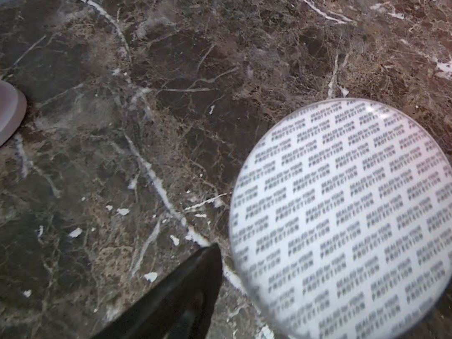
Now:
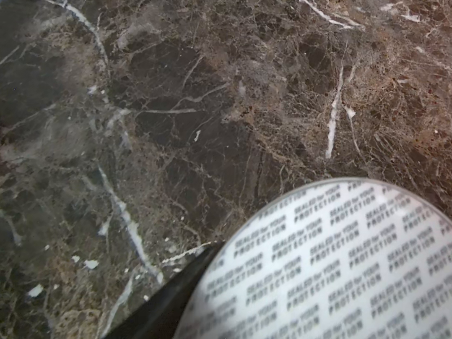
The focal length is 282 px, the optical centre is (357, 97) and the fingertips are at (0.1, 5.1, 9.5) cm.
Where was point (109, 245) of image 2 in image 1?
[138, 196]
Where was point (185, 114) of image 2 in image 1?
[200, 92]
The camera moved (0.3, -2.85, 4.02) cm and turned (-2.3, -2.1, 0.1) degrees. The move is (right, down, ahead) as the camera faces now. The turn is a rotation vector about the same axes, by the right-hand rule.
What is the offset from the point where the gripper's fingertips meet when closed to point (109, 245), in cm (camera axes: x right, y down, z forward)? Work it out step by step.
In image 1: (138, 196)
Lens distortion: small
Corrected for the turn = (138, 196) rotated by (2.3, 2.1, -0.1) degrees = (157, 181)
Shift in y = 181 − 245 = -64 px
Pixels from centre = 181 − 97 = 84 px
Depth = (focal length × move down − pixels from centre × move ahead) ÷ shift = (282 × (-2.85) − 84 × 4.02) ÷ (-64) = (-803.7 − 337.68) ÷ (-64) = -1141.38 ÷ (-64) = 17.8 cm
Right of the camera ≈ -15.7 cm
Down from the camera ≈ 8.7 cm
Offset = (right, down, depth) − fingertips = (-15.7, 8.7, 17.8) − (0.1, 5.1, 9.5) = (-15.8, 3.6, 8.3) cm
Between the fingers? no
